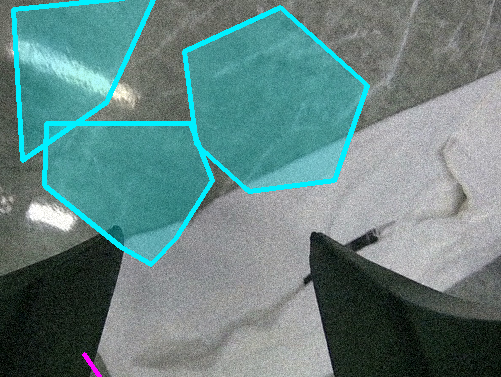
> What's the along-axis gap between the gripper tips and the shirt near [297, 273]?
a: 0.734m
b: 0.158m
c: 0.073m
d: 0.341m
c: 0.073m
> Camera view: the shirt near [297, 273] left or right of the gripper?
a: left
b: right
b: right
